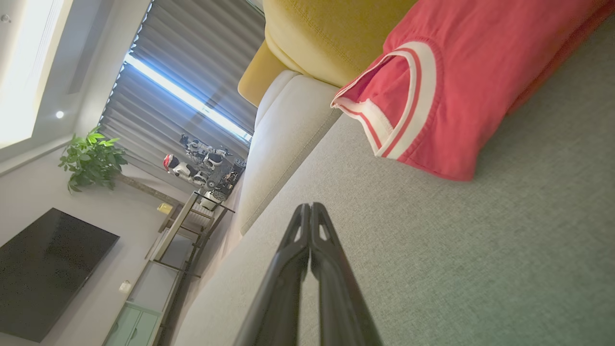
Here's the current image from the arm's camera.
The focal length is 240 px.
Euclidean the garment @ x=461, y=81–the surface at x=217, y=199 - 3.70m
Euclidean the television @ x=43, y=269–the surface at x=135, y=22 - 2.99m
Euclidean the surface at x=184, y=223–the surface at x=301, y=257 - 3.35m
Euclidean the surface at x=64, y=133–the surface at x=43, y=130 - 0.43m
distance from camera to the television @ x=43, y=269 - 1.95m
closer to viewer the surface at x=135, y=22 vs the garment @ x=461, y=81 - the garment @ x=461, y=81
